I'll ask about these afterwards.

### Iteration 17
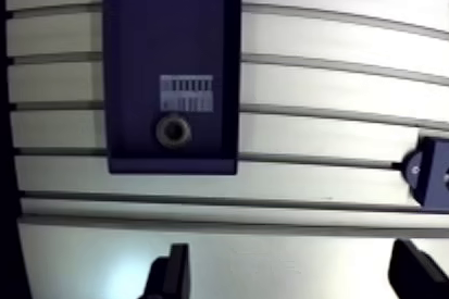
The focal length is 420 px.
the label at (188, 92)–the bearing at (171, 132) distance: 4.2 centimetres.

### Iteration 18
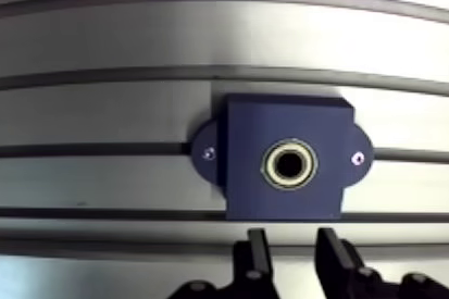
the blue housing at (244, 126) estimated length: 12.0 centimetres.
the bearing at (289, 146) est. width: 3.2 centimetres.

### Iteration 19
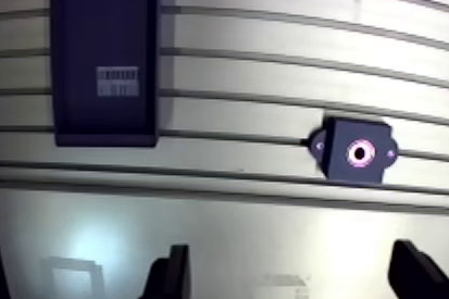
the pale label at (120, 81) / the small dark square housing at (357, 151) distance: 29.6 centimetres.
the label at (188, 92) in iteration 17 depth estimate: 39.0 centimetres.
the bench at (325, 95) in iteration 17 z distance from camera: 39.6 centimetres.
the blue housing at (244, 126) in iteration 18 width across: 7.8 centimetres.
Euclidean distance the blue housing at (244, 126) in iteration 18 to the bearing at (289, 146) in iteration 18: 2.9 centimetres.
